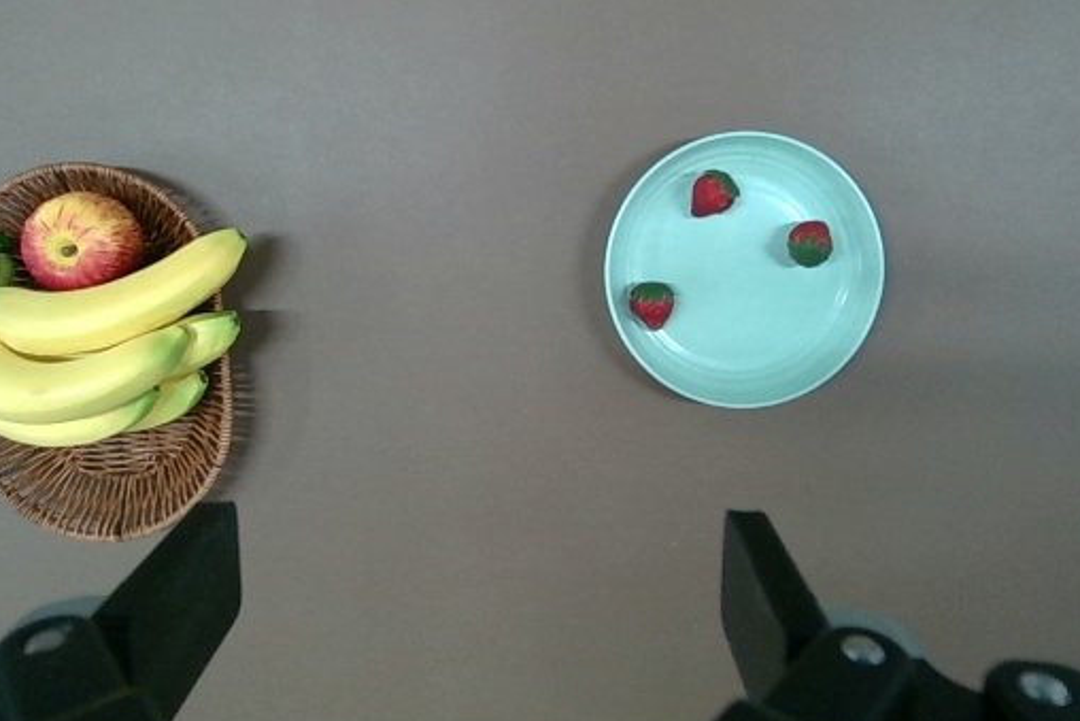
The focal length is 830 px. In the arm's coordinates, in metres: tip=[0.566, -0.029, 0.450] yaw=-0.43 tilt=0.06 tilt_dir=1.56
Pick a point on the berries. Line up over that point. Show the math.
Berries: at (651, 303)
Where the gripper would land: (536, 306)
Offset right in the picture ≈ 0.082 m
Offset up in the picture ≈ 0.005 m
Picture right, in the arm's axes = (cos(yaw), sin(yaw)) = (cos(-0.43), sin(-0.43)) = (0.909, -0.417)
Picture up, in the arm's axes = (-sin(yaw), cos(yaw)) = (0.417, 0.909)
Move = offset right × picture right + offset up × picture up = 0.082 × (0.909, -0.417) + 0.005 × (0.417, 0.909) = (0.077, -0.030) m
Goal = tip + move = (0.566, -0.029) + (0.077, -0.030) = (0.643, -0.059) m
Distance to move = √(0.077² + (-0.030)²) = 0.083 m
Already lined up (within 0.02 m)? 0.083 ≥ 0.02, so no
